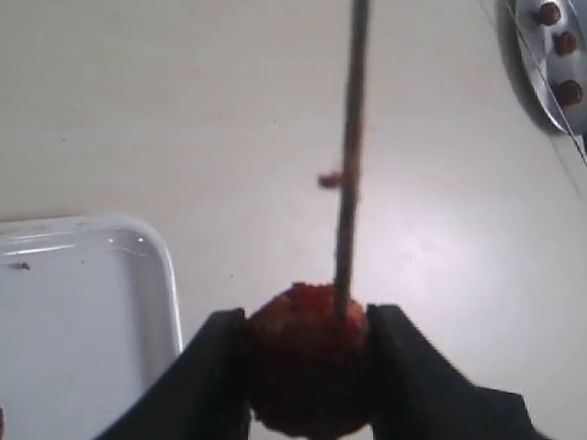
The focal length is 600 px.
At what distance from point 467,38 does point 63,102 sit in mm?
421

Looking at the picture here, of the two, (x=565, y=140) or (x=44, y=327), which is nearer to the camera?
(x=44, y=327)

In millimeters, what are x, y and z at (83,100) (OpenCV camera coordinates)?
(-105, -60, 299)

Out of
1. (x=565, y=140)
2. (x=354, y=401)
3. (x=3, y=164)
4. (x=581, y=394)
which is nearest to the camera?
(x=354, y=401)

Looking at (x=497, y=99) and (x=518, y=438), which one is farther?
(x=497, y=99)

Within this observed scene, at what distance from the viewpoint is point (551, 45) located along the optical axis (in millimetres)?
715

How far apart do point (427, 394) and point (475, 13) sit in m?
0.587

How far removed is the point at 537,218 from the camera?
0.633 meters

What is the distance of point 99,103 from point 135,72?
0.097 feet

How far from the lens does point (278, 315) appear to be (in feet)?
0.370

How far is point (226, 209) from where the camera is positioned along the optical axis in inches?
13.86

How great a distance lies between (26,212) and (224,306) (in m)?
0.119

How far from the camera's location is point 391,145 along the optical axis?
18.66 inches

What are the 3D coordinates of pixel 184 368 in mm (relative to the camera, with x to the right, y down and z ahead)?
(-17, 23, 93)

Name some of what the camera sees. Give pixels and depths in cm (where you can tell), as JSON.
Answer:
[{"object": "red crumb", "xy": [329, 180]}, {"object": "date", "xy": [308, 372], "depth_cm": 10.7}]

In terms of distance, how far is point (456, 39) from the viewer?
565 mm

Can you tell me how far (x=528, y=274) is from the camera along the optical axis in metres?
0.601

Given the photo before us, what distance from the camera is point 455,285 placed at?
0.509 meters
